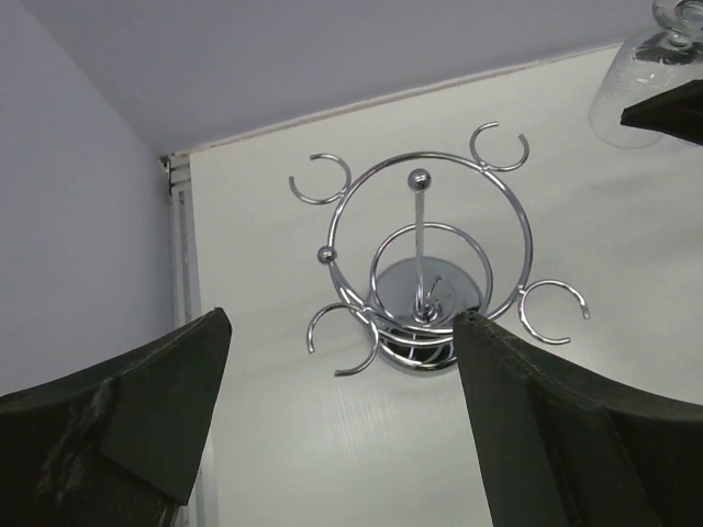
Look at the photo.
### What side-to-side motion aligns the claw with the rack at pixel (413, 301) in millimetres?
Should be 80 mm to the right.

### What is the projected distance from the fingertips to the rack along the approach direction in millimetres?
That'd be 233 mm.

